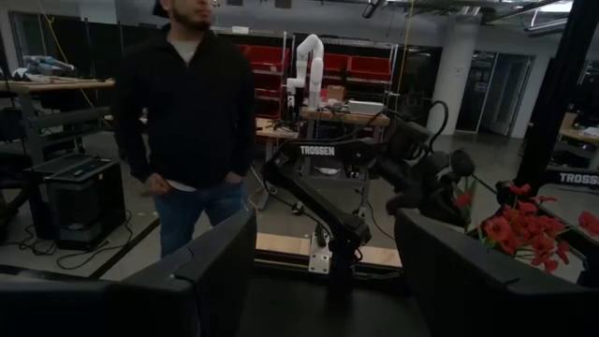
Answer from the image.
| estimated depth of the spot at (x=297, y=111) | 291cm |
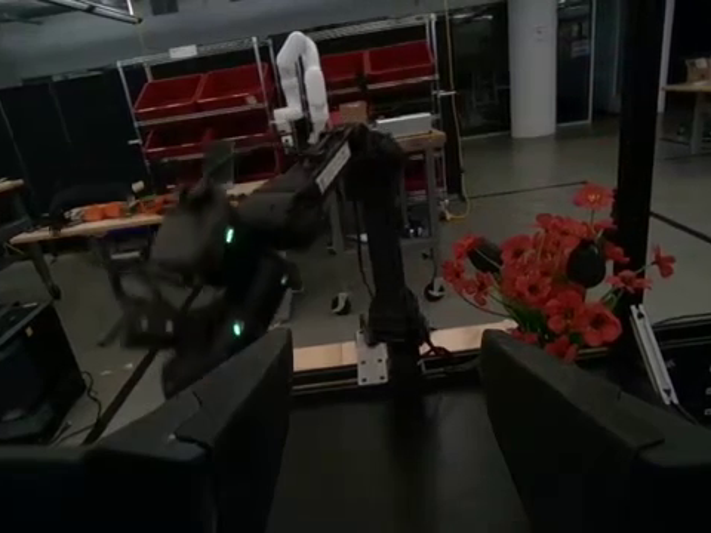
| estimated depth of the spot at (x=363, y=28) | 479cm |
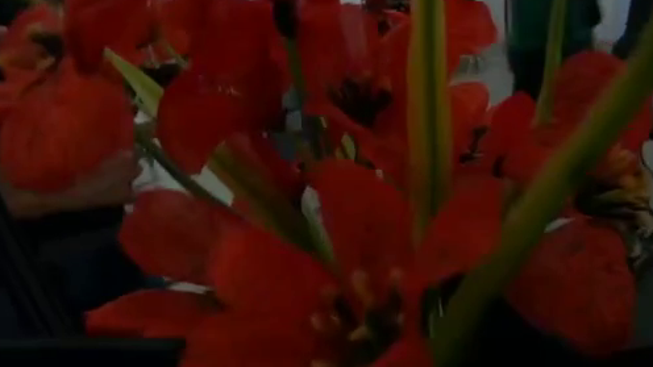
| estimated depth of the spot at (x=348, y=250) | 8cm |
